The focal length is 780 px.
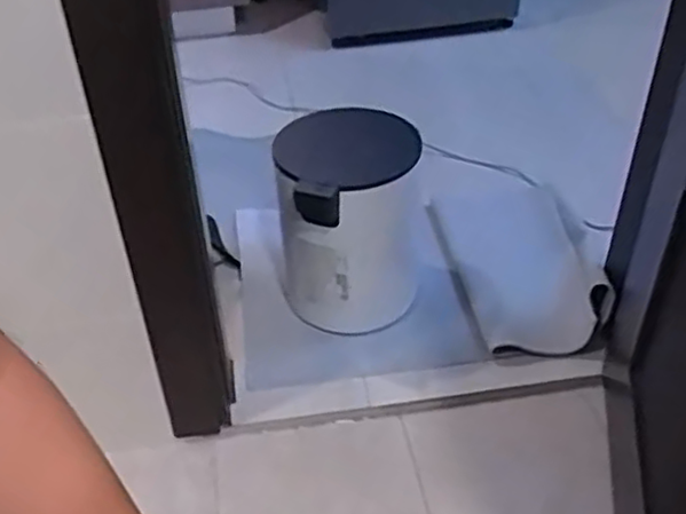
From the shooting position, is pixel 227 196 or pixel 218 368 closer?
pixel 218 368

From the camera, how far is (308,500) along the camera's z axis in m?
1.134

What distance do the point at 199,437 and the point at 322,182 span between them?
440 millimetres

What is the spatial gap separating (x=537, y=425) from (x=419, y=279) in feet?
1.134

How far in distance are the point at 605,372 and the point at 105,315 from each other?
32.23 inches

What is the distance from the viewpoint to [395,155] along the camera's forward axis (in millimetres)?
1254

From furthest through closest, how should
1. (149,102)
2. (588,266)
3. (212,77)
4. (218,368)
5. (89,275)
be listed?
(212,77) → (588,266) → (218,368) → (89,275) → (149,102)

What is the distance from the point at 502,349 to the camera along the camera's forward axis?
1337 mm

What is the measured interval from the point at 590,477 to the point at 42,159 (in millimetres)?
896

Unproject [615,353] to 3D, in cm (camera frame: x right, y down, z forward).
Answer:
(45.4, 16.1, 132.5)

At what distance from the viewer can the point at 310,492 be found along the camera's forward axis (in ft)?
3.749

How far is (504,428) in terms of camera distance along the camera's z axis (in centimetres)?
124.2

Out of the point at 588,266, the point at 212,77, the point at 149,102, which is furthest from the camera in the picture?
the point at 212,77

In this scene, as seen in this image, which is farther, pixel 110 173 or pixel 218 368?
pixel 218 368

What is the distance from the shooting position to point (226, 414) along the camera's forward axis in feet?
4.011

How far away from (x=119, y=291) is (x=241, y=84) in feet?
4.062

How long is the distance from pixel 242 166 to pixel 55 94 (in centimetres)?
94.9

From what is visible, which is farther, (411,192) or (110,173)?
(411,192)

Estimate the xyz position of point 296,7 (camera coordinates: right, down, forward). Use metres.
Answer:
(-0.161, -0.842, 2.639)

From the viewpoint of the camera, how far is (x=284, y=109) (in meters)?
2.047

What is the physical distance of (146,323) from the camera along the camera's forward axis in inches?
42.18

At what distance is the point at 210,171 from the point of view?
1.727m

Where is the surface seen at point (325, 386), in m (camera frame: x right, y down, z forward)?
(-0.030, 0.219, 1.304)
